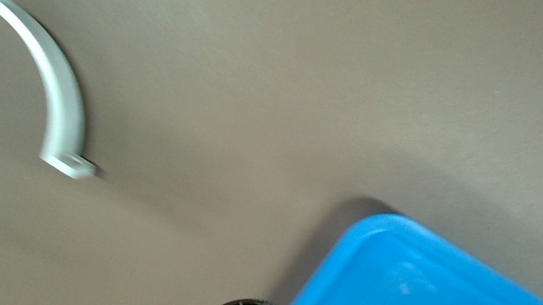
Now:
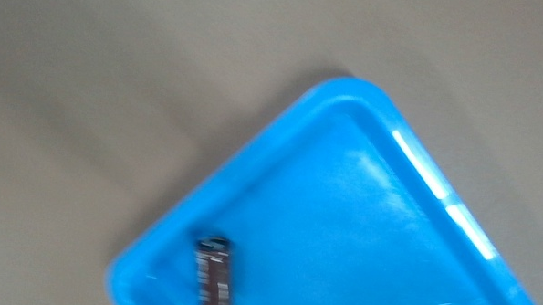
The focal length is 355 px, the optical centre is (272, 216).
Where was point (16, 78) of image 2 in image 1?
[112, 280]
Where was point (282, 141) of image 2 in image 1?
[335, 278]
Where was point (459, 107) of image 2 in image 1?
[475, 193]
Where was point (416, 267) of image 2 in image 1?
out of view
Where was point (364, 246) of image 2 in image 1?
out of view
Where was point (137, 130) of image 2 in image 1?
[212, 289]
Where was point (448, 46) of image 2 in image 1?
[449, 151]
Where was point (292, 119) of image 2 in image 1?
[338, 260]
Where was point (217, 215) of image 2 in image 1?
out of view
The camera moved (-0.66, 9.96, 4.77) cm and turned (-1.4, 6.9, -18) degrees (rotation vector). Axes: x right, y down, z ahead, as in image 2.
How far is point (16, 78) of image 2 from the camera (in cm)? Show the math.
Same point in image 1: (112, 280)
Lens distortion: small
Corrected for the turn = (112, 280) rotated by (1.4, -6.9, 18) degrees = (47, 212)
Parallax in y = 212 - 78 = 134 px
Pixels from centre = 212 - 216 = -4 px
Depth = (focal length * move down - pixels from centre * move ahead) / parallax = (355 * 9.96 - (-4) * 4.77) / 134 = (3535.8 - (-19.08)) / 134 = 3554.88 / 134 = 26.5 cm
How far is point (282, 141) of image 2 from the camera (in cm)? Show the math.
Same point in image 1: (335, 278)
Lens distortion: small
Corrected for the turn = (335, 278) rotated by (1.4, -6.9, 18) degrees = (272, 278)
Parallax in y = 278 - 141 = 137 px
Pixels from centre = 278 - 216 = 62 px
Depth = (focal length * move down - pixels from centre * move ahead) / parallax = (355 * 9.96 - 62 * 4.77) / 137 = (3535.8 - 295.74) / 137 = 3240.06 / 137 = 23.7 cm
